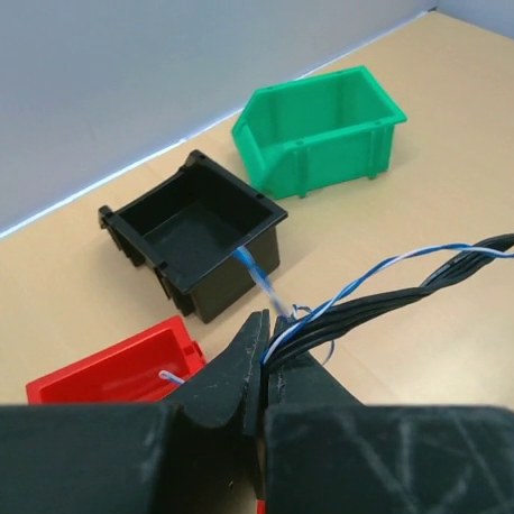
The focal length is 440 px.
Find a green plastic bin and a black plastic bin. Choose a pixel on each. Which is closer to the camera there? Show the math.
Green plastic bin: pixel (303, 126), depth ≈ 56.6 cm
Black plastic bin: pixel (186, 227), depth ≈ 49.5 cm
Comparison: 49.5 < 56.6
Closer to the camera: black plastic bin
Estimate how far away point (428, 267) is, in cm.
44.8
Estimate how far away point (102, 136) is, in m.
0.529
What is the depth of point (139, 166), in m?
0.573
